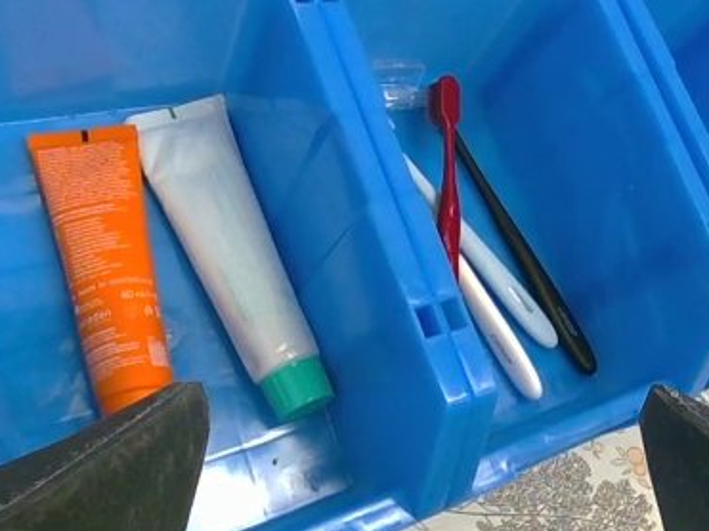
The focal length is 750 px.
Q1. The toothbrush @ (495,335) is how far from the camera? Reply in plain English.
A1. The distance from the camera to the toothbrush @ (495,335) is 37.8 cm.

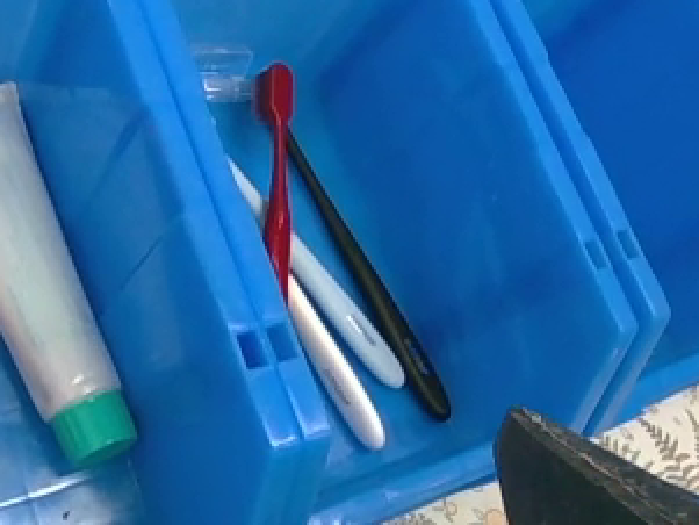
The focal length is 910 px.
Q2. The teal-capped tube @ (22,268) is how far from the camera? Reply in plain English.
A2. The distance from the camera to the teal-capped tube @ (22,268) is 32.9 cm.

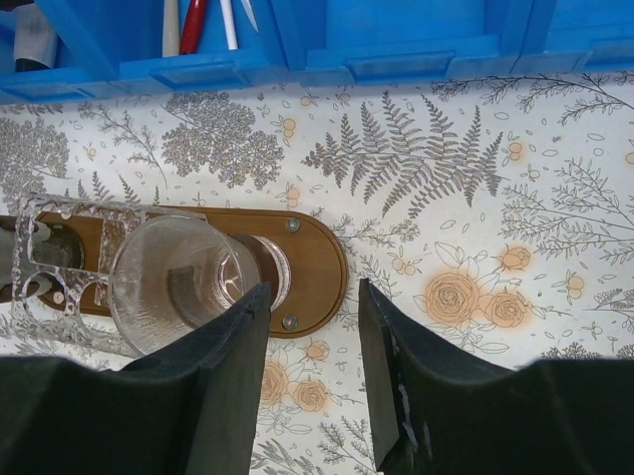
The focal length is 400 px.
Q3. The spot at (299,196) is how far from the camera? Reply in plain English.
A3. The distance from the camera to the spot at (299,196) is 33.6 cm.

